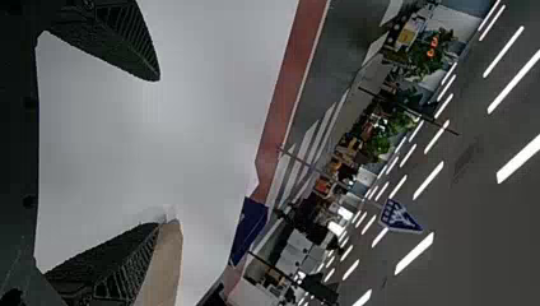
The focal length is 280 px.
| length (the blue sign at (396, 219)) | 0.50 m |
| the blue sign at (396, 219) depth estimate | 3.22 m |
